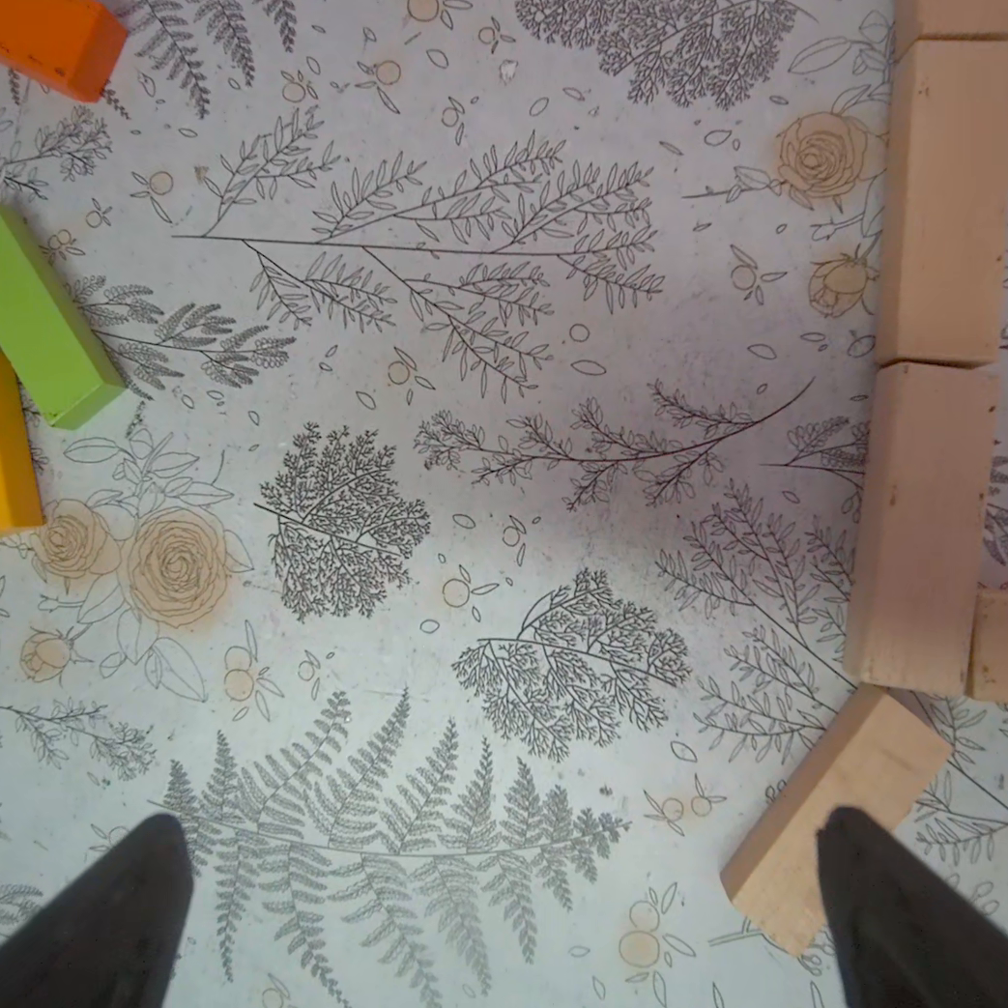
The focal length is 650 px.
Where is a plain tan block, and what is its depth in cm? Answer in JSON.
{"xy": [876, 760], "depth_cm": 19.3}
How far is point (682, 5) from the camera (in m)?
0.217
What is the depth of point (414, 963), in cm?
22.0
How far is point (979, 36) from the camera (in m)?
0.195
